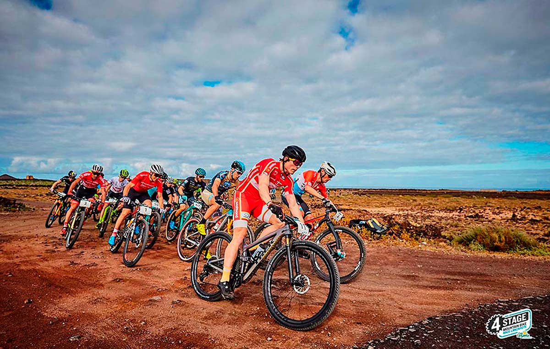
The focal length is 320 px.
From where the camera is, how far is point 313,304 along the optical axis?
197 inches

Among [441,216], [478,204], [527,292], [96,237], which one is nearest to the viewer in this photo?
[527,292]

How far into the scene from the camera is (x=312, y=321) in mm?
4152

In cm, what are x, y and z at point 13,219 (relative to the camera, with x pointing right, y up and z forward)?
(-1275, -218, 1580)

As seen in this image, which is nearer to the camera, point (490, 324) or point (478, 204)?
point (490, 324)

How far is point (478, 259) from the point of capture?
29.1ft

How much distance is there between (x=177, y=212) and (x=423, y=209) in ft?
83.9

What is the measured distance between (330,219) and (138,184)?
5.66 metres

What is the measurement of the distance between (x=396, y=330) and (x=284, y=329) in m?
1.47

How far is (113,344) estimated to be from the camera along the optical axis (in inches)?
156

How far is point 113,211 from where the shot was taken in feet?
40.3

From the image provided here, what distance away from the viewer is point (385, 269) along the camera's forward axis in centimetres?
770

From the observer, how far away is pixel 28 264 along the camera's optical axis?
7691mm

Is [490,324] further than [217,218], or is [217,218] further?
[217,218]

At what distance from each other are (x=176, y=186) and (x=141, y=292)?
8.99 m

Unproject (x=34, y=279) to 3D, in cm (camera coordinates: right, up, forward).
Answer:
(-485, -212, 652)

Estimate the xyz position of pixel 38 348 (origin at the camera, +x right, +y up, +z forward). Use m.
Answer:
(-2.79, -2.06, 3.82)

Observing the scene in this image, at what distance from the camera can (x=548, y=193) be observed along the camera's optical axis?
2830 inches

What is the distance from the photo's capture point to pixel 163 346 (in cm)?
394

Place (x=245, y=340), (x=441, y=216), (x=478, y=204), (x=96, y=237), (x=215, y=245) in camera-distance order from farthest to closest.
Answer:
(x=478, y=204) → (x=441, y=216) → (x=96, y=237) → (x=215, y=245) → (x=245, y=340)

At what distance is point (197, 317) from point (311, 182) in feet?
13.7

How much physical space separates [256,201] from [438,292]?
12.2 feet

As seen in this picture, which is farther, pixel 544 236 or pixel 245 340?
pixel 544 236
